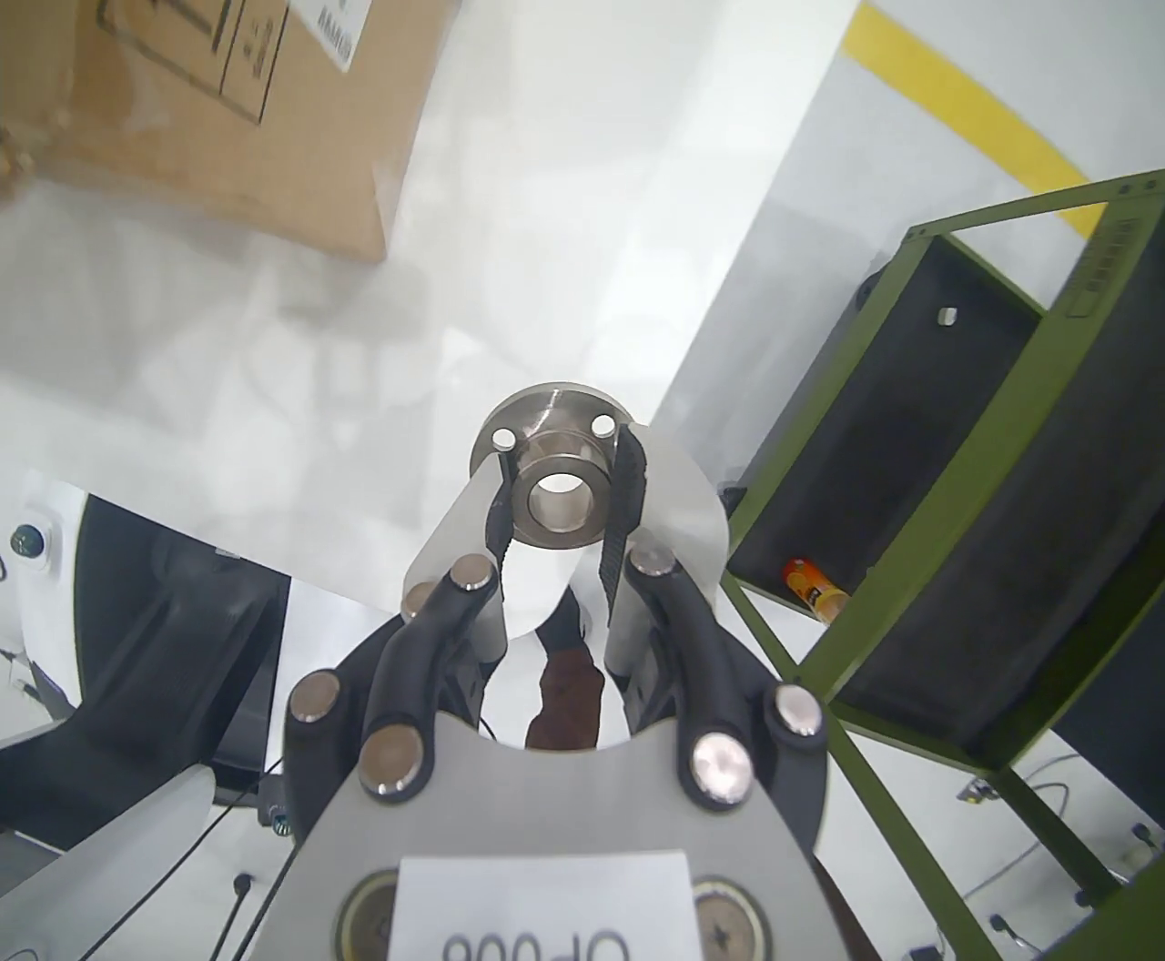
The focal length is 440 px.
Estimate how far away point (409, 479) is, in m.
0.247
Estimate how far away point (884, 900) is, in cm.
138.2
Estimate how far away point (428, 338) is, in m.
0.224
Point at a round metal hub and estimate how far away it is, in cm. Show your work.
Pixel: (560, 435)
Endpoints: (525, 542), (565, 382)
Apparent size = sqrt((565 - 525)**2 + (542 - 382)**2) = 165 px
Physical size ~ 4.9 cm
Distance from the camera = focal length * physical size / apparent size = 440 * 4.9 / 165 = 13.1 cm
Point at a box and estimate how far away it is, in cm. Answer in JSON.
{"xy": [293, 148], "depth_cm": 13.2}
